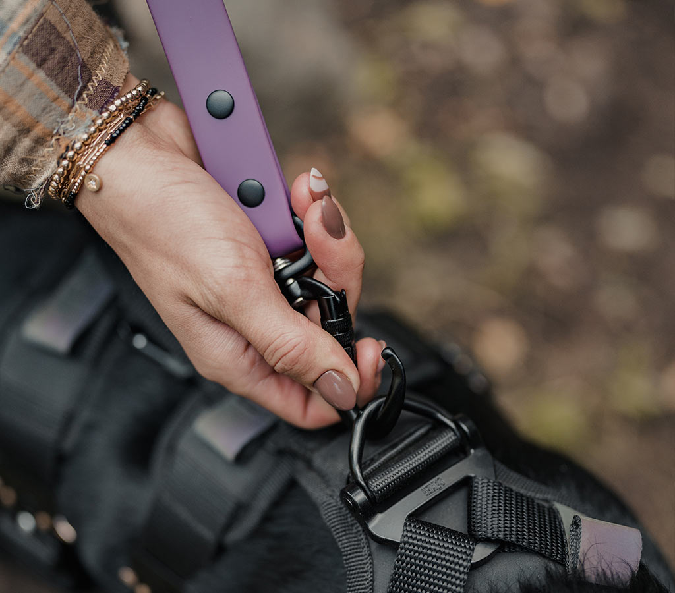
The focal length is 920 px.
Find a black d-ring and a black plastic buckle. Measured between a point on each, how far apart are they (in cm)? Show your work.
Black d-ring: at (364, 433), depth ≈ 31.5 cm
Black plastic buckle: at (424, 489), depth ≈ 30.9 cm
Difference in the image plane ≈ 2.7 cm
Depth difference = 31.5 - 30.9 = 0.6 cm
Total distance = √(difference in the image plane² + depth difference²) = √(2.7² + 0.6²) = 2.8 cm
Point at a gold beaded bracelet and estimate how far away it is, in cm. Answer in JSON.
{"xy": [99, 143], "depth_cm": 33.5}
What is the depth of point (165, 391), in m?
0.402
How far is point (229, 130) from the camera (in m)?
0.336
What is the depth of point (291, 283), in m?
0.338
